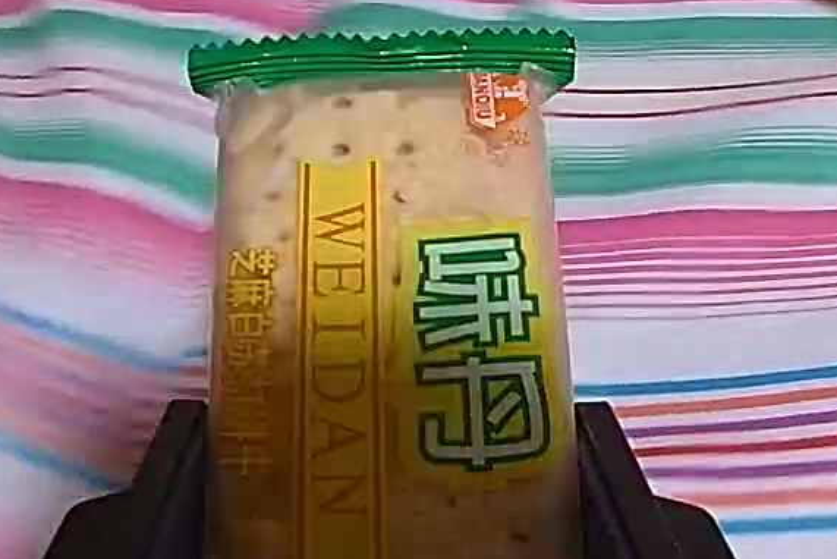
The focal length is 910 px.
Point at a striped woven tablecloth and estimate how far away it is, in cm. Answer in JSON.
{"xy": [758, 480], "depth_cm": 14.9}
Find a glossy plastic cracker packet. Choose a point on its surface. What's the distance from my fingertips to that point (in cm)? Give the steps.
Where the fingertips would meet: pixel (393, 434), depth: about 12.9 cm
Glossy plastic cracker packet: pixel (392, 407), depth: about 11.0 cm
Ahead = object depth - fingertip depth = 11.0 - 12.9 = -1.9 cm
Right of the fingertips: about 0.0 cm
Down from the fingertips: about -0.9 cm
Distance = sqrt(ahead^2 + right^2 + down^2) = sqrt((-1.9)^2 + 0.0^2 + (-0.9)^2) = 2.1 cm
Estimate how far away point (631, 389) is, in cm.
16.5
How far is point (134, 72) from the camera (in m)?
0.253
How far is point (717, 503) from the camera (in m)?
0.148
